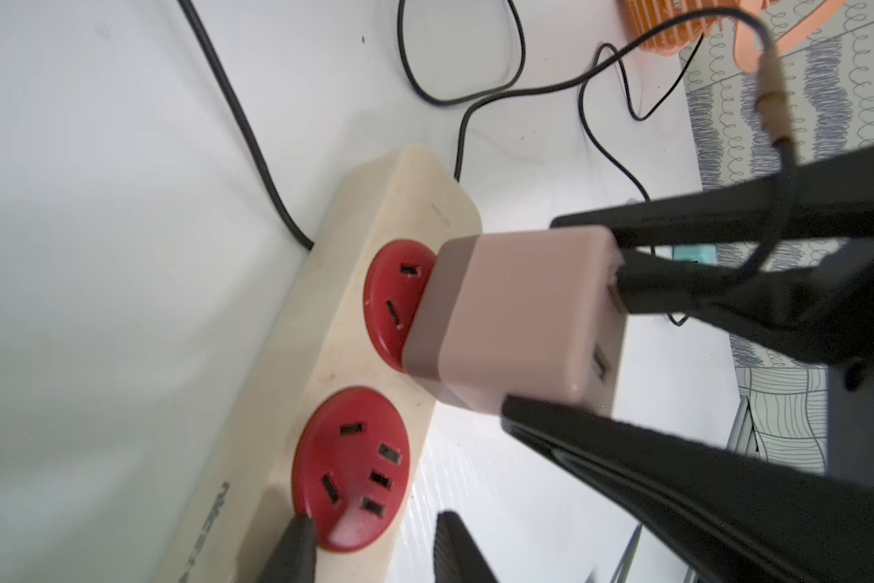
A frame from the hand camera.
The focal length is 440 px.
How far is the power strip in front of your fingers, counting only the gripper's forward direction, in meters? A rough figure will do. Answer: 0.06 metres
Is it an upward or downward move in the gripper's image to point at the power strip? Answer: up
